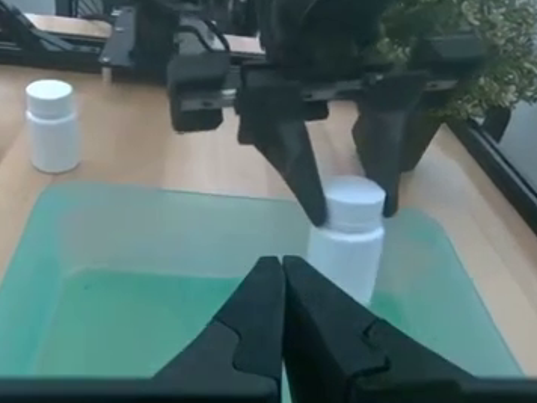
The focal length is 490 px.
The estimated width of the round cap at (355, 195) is 30 millimeters.
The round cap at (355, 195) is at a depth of 258 millimeters.
